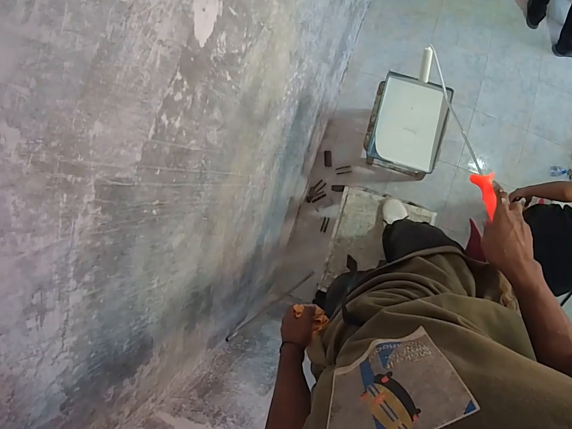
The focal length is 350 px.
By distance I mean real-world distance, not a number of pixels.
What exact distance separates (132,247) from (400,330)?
55.4cm

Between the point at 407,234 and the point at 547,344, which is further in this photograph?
the point at 407,234

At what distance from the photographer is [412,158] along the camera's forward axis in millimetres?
1307

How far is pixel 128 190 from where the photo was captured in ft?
2.037

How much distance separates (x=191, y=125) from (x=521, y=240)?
0.684 m

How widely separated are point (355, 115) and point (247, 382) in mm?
1611

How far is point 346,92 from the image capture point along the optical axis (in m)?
2.006

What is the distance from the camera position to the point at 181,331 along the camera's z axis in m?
1.038

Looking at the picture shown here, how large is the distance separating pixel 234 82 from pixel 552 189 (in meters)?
1.102

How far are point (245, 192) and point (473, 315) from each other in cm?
94.5

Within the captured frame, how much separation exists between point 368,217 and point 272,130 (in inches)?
19.56

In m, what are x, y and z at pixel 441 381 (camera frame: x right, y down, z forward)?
(0.122, 0.140, 0.243)

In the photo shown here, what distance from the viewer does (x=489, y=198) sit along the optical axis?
1.665 ft

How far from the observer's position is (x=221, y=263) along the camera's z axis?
1.198 metres

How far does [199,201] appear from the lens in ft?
2.997

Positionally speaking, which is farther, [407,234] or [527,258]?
[407,234]

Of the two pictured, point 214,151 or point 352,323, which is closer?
point 352,323

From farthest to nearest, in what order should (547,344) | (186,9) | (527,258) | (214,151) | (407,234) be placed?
(214,151) > (407,234) > (186,9) > (527,258) > (547,344)

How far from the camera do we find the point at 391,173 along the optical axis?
6.598 ft

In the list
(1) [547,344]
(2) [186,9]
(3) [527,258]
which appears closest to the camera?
(1) [547,344]

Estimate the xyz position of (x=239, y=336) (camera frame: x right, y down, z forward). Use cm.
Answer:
(-23.0, 57.4, 157.1)

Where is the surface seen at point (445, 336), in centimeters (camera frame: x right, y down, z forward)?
(16.1, 13.0, 31.8)

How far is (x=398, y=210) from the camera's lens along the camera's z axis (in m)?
1.275
